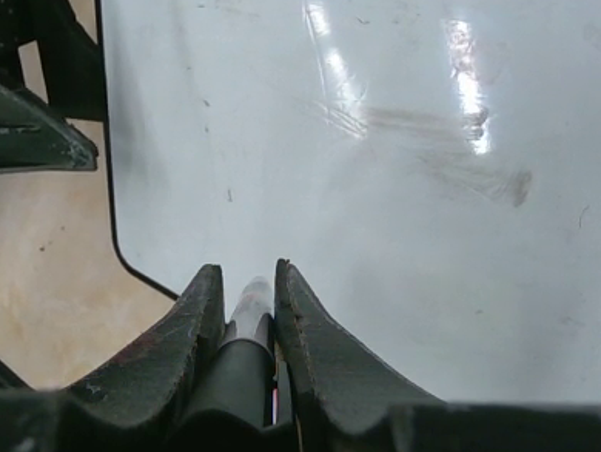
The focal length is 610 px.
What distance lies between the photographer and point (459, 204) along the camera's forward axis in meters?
0.229

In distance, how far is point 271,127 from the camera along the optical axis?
0.269 metres

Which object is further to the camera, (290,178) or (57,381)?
(57,381)

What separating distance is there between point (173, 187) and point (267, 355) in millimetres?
244

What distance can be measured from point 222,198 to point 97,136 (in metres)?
0.222

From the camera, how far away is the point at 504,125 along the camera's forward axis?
0.693 feet

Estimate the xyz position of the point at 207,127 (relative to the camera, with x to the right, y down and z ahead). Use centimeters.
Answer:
(-4.7, -5.0, 30.0)

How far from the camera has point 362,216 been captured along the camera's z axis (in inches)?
10.11

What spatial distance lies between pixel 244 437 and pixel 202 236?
10.41 inches

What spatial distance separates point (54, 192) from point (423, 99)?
360 millimetres

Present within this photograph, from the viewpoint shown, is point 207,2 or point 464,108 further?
point 207,2

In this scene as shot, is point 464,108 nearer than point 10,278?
Yes

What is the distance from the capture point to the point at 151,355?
0.303 ft

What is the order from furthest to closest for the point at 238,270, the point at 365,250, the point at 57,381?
the point at 57,381, the point at 238,270, the point at 365,250

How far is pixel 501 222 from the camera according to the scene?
222mm

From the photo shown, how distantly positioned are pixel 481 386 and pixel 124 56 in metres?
0.244

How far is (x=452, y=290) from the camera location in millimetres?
242

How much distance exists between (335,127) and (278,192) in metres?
0.049

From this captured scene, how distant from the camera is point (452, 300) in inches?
9.59

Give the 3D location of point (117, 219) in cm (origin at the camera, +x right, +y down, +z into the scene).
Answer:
(-11.8, -0.4, 38.3)

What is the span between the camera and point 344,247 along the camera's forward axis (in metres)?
0.269

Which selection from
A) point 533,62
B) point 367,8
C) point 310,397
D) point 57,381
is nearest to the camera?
point 310,397

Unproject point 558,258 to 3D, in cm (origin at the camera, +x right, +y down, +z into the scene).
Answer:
(8.9, 1.1, 21.3)
